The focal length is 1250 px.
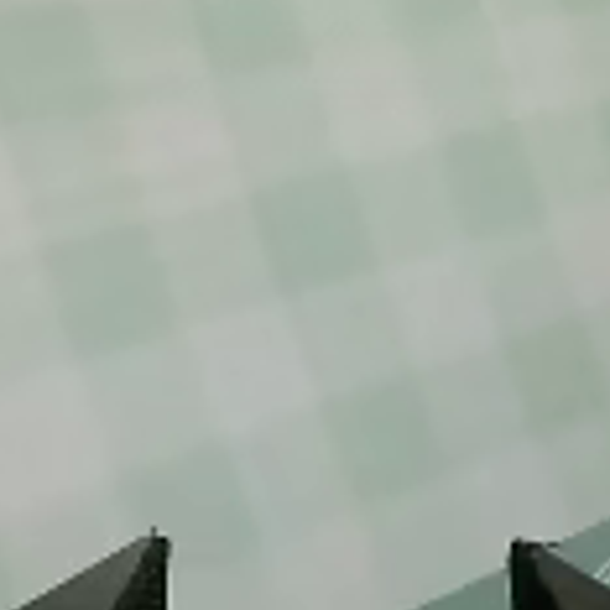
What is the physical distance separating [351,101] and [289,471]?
0.14 meters

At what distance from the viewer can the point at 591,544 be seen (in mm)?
456

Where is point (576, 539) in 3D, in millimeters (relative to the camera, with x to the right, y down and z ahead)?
(100, 86, 454)

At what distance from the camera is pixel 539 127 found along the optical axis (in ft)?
1.61

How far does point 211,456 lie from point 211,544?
0.03 metres

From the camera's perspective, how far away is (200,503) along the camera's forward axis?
1.327 ft

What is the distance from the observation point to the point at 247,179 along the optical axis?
0.44m

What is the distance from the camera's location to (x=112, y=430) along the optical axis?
15.72 inches

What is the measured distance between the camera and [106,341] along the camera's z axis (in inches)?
15.96

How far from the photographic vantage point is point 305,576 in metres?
0.41

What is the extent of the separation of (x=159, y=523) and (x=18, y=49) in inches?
6.32

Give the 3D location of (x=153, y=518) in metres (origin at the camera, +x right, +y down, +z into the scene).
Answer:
(-0.048, 0.068, 0.398)

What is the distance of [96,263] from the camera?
1.346ft

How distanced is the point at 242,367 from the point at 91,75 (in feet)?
0.36

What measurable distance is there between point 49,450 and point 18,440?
10 mm

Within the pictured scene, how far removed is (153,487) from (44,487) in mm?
35

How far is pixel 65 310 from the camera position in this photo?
40.3 cm

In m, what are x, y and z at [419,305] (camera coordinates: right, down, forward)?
(0.041, 0.000, 0.453)
